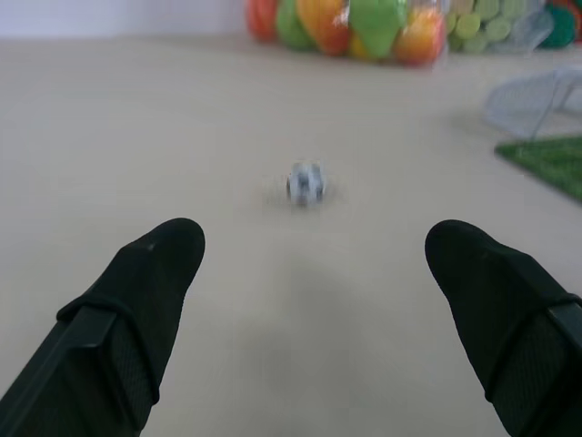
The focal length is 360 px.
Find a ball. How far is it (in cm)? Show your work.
Location: (306, 182)
Edges: (286, 184), (324, 184)
Size in the image = 324 - 286 = 38 px
Physical size ~ 2.3 cm
Depth = focal length * physical size / size in the image = 360 * 2.3 / 38 = 21.8 cm
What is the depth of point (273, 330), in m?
0.13
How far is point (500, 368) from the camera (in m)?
0.07
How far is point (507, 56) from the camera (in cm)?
58.0
